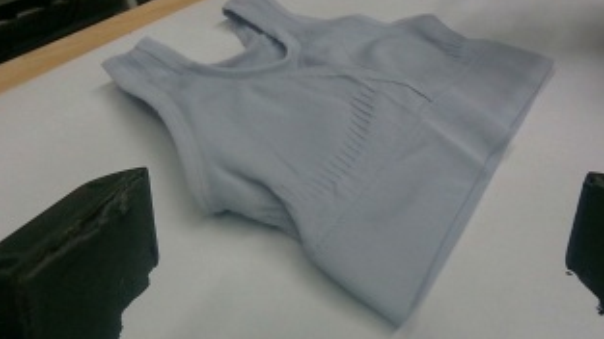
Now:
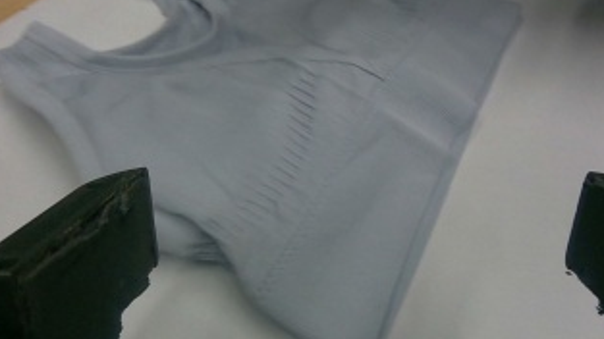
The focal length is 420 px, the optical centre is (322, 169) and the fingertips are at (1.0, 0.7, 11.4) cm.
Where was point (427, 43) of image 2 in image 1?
[469, 80]
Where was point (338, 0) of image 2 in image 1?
[394, 43]
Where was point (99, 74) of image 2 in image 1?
[195, 77]
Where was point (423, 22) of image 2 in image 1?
[466, 65]
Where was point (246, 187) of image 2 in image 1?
[310, 169]
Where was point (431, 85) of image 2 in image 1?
[471, 110]
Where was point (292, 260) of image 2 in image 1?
[346, 227]
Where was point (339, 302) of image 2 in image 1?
[383, 266]
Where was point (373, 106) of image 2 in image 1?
[421, 120]
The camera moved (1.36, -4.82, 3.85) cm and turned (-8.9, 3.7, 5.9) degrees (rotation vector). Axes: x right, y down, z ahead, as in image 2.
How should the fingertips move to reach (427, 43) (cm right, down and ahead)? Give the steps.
In image 1: (469, 80)
Lens distortion: small
With the camera's turn undone = (469, 80) rotated by (8.9, -3.7, -5.9) degrees = (432, -2)
Shift in y = -2 - 43 = -45 px
Pixels from centre = -2 - 169 = -171 px
Depth = (focal length * move down - pixels from centre * move ahead) / shift = (420 * (-4.82) - (-171) * 3.85) / (-45) = (-2024.4 - (-658.35)) / (-45) = -1366.05 / (-45) = 30.4 cm
Right of the camera = (x - centre x) * depth / focal length = (427 - 322) * 30.4 / 420 = 7.6 cm
Down from the camera = (y - centre y) * depth / focal length = (43 - 169) * 30.4 / 420 = -9.1 cm
Offset = (right, down, depth) - fingertips = (7.6, -9.1, 30.4) - (1.0, 0.7, 11.4) = (6.6, -9.8, 19.0) cm
Between the fingers? no
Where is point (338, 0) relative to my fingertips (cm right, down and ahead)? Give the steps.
In image 1: (394, 43)
Lens distortion: small
With the camera's turn undone = (394, 43) rotated by (8.9, -3.7, -5.9) degrees = (352, -37)
Shift in y = -37 - 0 = -37 px
Pixels from centre = -37 - 169 = -206 px
Depth = (focal length * move down - pixels from centre * move ahead) / shift = (420 * (-4.82) - (-206) * 3.85) / (-37) = (-2024.4 - (-793.1)) / (-37) = -1231.3 / (-37) = 33.3 cm
Right of the camera = (x - centre x) * depth / focal length = (338 - 322) * 33.3 / 420 = 1.3 cm
Down from the camera = (y - centre y) * depth / focal length = (0 - 169) * 33.3 / 420 = -13.4 cm
Offset = (right, down, depth) - fingertips = (1.3, -13.4, 33.3) - (1.0, 0.7, 11.4) = (0.3, -14.1, 21.9) cm
Between the fingers? no
